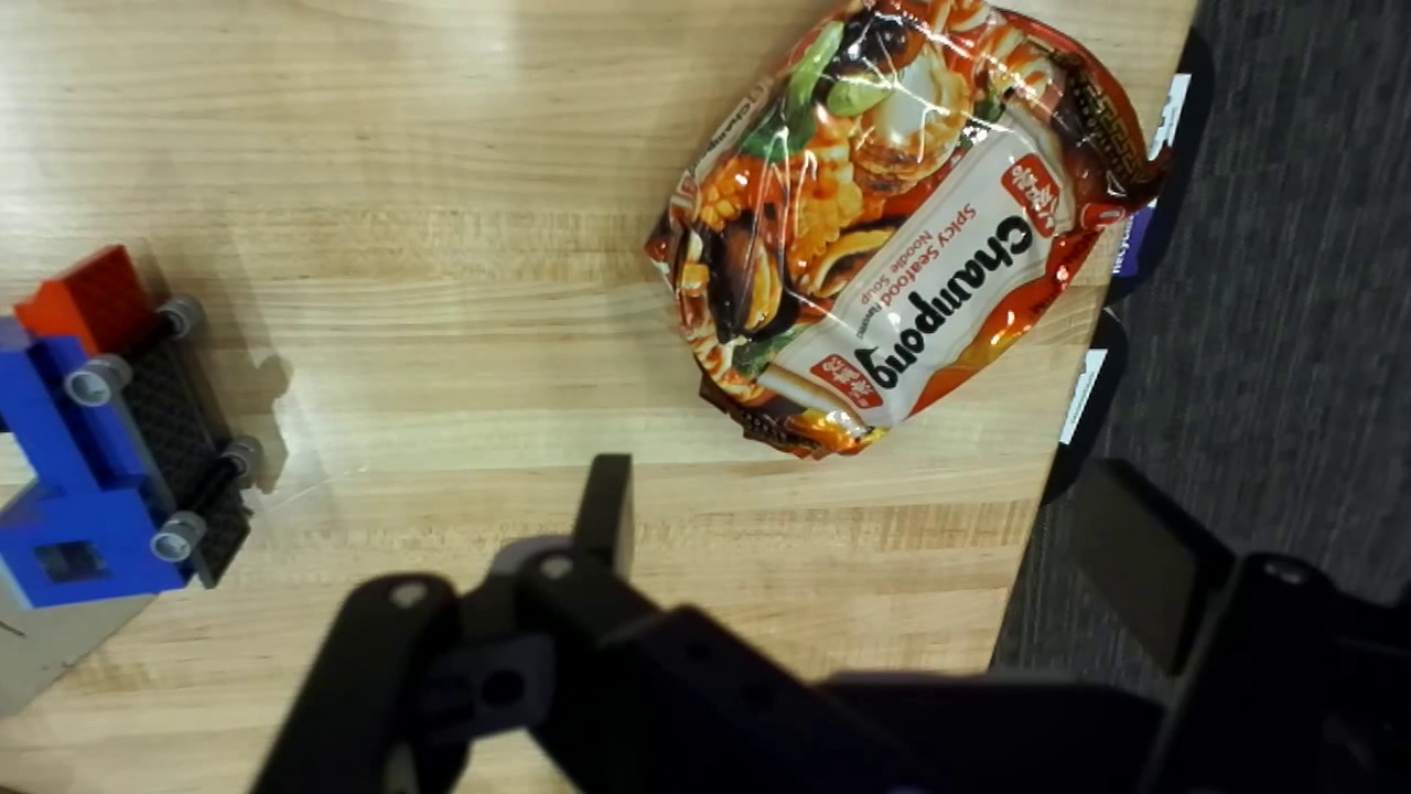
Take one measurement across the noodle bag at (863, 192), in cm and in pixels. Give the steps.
Actual span ≈ 12.9 cm
Edges: (754, 88), (1017, 340)
Apparent span = √((1017 - 754)² + (340 - 88)²) = 364 px
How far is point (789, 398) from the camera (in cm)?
29.2
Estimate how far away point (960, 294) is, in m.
0.28
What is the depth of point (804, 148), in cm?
24.3
